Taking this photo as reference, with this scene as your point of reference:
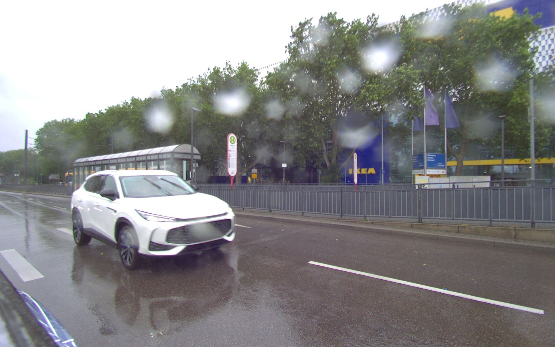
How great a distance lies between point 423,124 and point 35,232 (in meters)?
31.2

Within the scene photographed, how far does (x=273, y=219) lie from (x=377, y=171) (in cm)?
5252

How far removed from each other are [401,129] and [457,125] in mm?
6803

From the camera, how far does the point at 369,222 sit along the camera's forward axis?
7812mm

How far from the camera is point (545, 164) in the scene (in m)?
42.5

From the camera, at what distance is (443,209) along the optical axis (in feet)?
22.4

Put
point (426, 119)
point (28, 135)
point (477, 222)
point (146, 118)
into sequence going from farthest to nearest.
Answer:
point (146, 118), point (28, 135), point (426, 119), point (477, 222)

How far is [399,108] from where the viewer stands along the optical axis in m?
28.0

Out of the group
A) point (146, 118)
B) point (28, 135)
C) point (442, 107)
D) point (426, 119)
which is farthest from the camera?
point (146, 118)

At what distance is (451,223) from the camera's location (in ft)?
22.1

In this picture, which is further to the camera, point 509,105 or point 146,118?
point 146,118

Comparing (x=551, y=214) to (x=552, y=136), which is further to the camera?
(x=552, y=136)

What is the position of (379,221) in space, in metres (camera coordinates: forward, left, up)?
(7.69, -2.83, -1.28)

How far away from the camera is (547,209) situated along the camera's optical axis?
5718 mm

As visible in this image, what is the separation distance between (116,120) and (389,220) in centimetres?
6104

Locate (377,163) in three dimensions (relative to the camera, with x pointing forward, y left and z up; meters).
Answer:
(57.70, -20.79, 1.73)

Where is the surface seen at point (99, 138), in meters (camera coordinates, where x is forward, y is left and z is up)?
(62.20, 37.52, 7.22)

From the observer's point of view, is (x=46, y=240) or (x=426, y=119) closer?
(x=46, y=240)

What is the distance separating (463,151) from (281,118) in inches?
831

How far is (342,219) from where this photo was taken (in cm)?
847

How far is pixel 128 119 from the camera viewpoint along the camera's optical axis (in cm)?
5774

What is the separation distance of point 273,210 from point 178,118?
3806 cm

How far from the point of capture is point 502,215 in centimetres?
612
